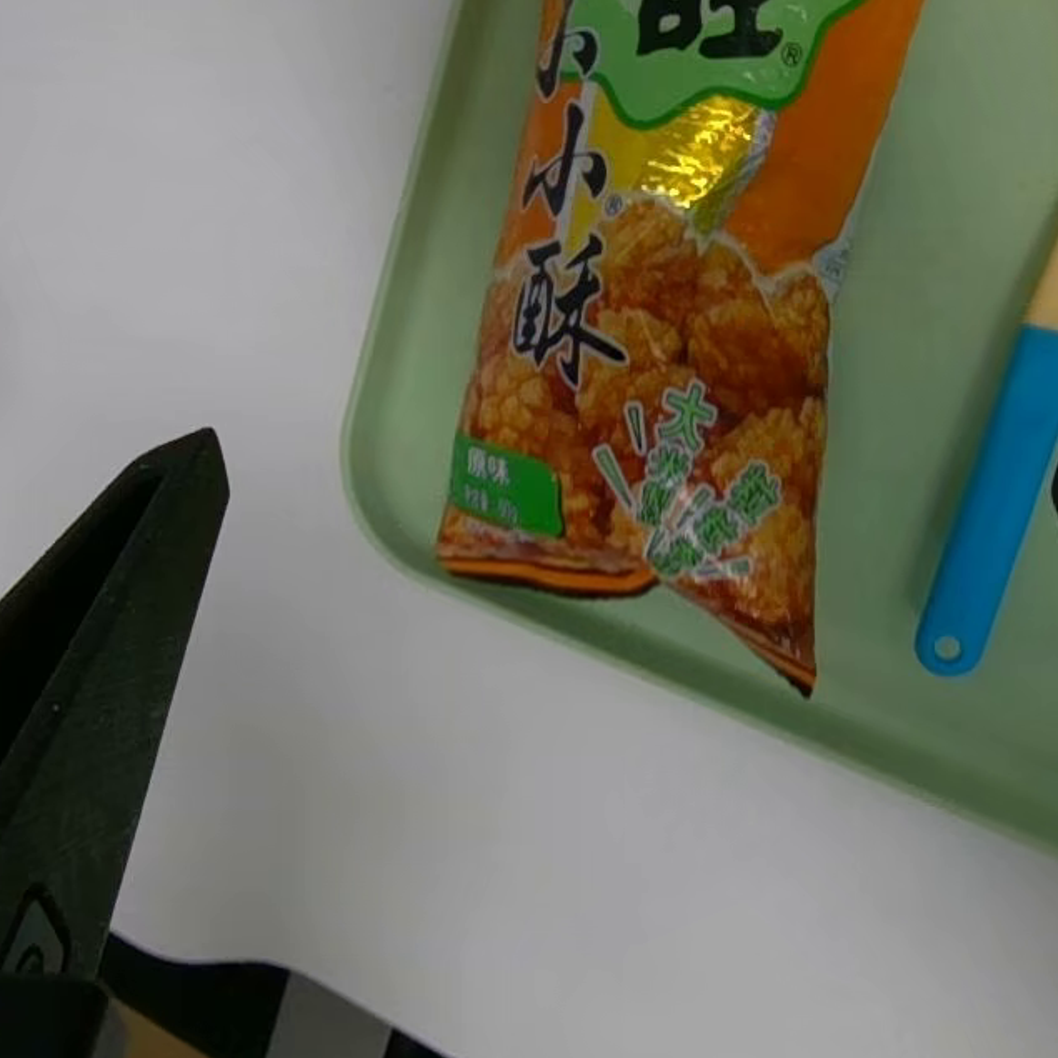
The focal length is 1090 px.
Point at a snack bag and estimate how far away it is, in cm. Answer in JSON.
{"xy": [662, 319], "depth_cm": 21.1}
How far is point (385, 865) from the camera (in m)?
0.32
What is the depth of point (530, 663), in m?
0.29
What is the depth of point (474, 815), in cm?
30.5
